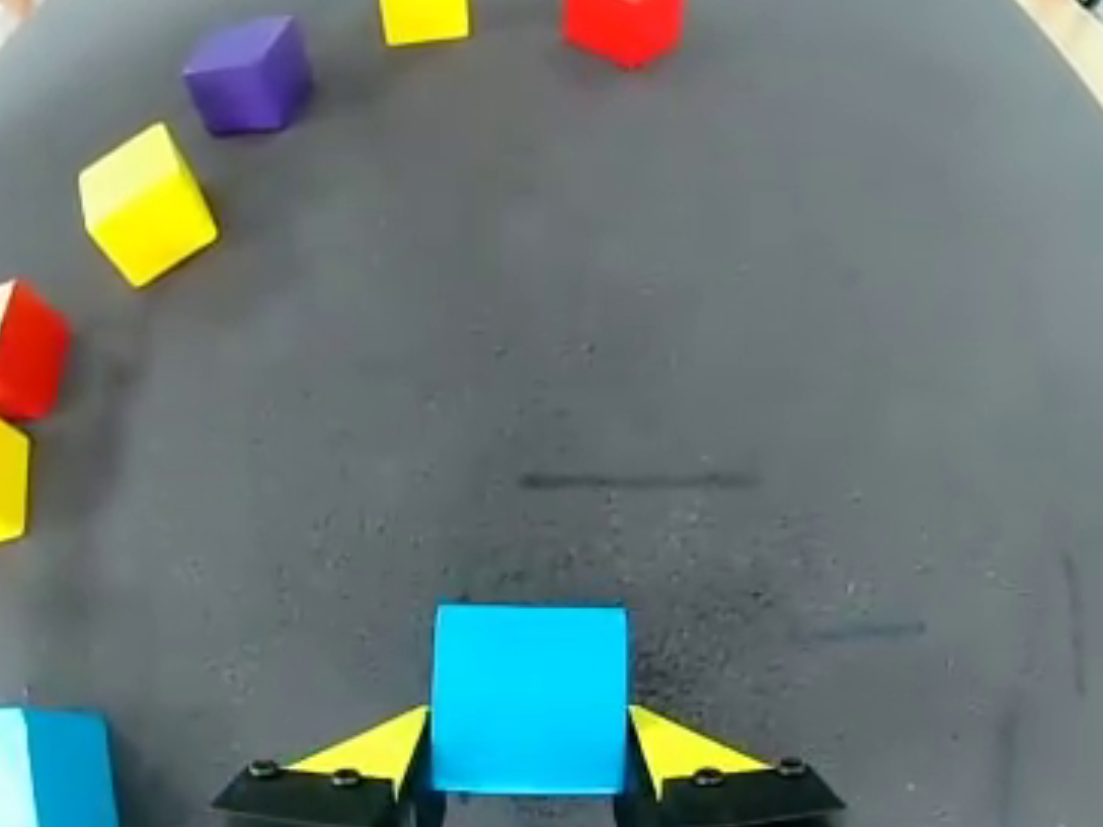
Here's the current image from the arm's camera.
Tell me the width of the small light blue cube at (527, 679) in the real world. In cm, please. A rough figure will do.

3 cm

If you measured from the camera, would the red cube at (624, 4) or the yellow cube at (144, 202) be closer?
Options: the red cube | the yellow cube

the yellow cube

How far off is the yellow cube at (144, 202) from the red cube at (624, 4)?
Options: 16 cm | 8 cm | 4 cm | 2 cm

16 cm

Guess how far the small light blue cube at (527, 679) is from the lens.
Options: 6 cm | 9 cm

9 cm

